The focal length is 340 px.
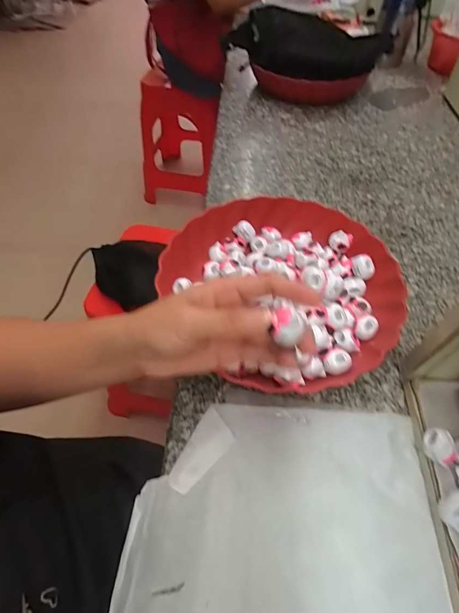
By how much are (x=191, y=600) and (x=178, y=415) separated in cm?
12.9

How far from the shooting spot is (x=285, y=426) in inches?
11.45

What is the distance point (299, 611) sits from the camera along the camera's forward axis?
0.225 metres

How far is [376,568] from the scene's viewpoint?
9.41 inches

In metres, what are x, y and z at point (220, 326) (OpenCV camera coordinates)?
(-0.006, 0.013, 0.210)

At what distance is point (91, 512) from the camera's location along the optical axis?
312mm

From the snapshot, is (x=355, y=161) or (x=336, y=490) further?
(x=355, y=161)

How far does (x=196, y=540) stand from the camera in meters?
0.245

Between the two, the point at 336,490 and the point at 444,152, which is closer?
the point at 336,490

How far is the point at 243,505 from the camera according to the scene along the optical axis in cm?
25.7

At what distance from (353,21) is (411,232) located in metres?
0.872

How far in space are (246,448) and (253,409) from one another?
0.035 meters

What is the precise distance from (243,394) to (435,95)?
2.492 feet

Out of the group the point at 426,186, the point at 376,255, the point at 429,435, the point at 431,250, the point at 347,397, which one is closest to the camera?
the point at 429,435

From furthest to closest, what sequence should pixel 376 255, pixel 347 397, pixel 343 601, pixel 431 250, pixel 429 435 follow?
pixel 431 250 → pixel 376 255 → pixel 347 397 → pixel 429 435 → pixel 343 601

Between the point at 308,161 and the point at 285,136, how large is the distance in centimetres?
8.4

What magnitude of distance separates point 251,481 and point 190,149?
2.020 meters

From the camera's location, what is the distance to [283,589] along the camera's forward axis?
231 mm

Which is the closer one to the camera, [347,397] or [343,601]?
[343,601]

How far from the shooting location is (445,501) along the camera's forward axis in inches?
9.53

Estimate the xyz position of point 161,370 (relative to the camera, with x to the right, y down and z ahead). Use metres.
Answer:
(-0.048, 0.046, 0.241)

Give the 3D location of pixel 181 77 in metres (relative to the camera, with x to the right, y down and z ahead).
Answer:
(-0.196, -0.927, 1.389)

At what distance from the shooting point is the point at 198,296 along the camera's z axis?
222mm
